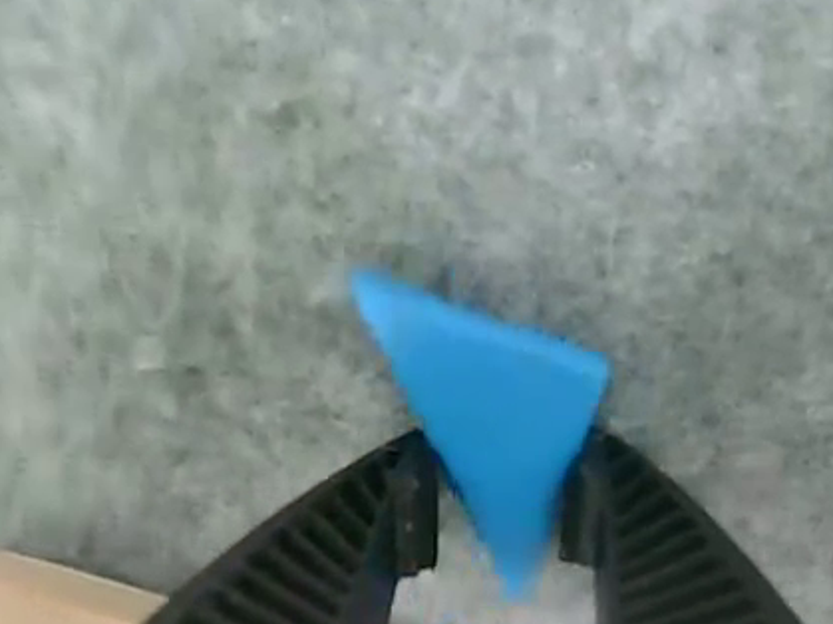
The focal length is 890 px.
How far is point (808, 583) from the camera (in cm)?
12.1
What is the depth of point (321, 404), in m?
0.119
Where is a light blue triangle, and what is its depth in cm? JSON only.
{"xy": [488, 382], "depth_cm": 10.9}
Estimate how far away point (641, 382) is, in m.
0.116
